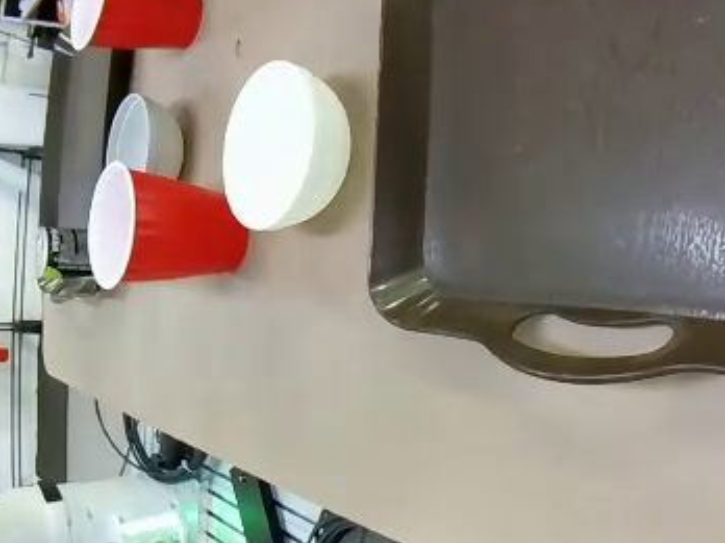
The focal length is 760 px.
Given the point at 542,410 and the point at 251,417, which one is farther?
the point at 251,417

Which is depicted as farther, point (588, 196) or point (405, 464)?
point (405, 464)

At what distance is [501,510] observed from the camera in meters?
0.38

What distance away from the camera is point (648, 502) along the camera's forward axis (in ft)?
1.02

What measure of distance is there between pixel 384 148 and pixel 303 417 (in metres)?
0.21

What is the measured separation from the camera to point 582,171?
1.148ft

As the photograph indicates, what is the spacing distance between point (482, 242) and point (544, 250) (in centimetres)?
4.3

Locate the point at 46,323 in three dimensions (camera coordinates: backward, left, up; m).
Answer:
(-1.104, 0.489, -0.073)

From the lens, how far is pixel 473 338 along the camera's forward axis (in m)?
0.37

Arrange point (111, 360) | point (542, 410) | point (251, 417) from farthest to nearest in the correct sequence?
1. point (111, 360)
2. point (251, 417)
3. point (542, 410)

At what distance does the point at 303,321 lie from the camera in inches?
21.12

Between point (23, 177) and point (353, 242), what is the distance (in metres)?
3.93

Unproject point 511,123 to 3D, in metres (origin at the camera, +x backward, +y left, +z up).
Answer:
(-0.387, -0.078, 0.078)

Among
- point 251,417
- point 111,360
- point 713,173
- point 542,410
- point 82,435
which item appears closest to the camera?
point 713,173

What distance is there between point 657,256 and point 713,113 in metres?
0.07

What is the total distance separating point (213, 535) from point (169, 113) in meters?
0.55

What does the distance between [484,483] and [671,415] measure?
0.396 feet

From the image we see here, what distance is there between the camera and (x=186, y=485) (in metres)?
0.97

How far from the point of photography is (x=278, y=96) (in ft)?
1.60

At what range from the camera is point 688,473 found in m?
0.30

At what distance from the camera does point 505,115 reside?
1.281ft

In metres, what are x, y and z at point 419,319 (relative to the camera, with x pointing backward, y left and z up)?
(-0.406, -0.031, -0.025)

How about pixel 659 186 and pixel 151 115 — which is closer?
pixel 659 186
